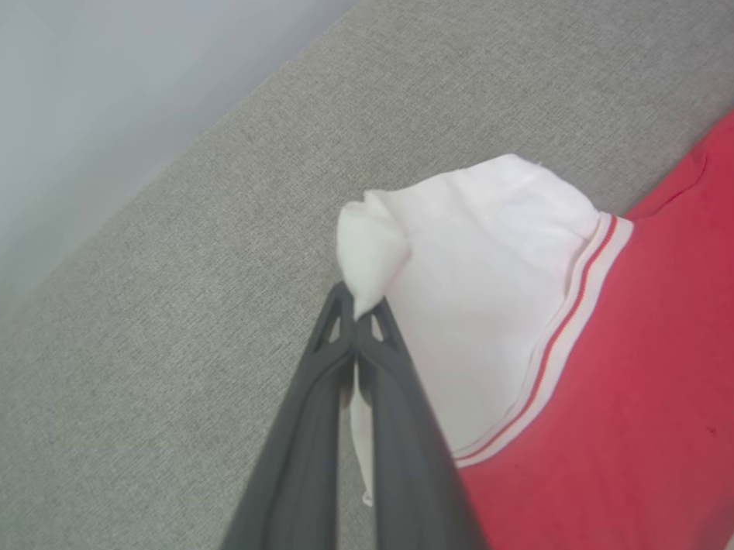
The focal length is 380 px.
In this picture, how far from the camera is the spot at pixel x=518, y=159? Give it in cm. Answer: approximately 19.7 centimeters
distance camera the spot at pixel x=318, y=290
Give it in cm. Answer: approximately 20.8 centimeters
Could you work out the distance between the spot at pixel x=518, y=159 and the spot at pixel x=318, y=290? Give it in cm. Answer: approximately 12.8 centimeters
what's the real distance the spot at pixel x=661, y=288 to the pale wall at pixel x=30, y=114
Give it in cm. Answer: approximately 45.8 centimeters
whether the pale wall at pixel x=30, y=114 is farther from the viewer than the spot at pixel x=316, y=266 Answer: yep
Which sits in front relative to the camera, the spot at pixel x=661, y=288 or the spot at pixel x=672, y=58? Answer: the spot at pixel x=661, y=288
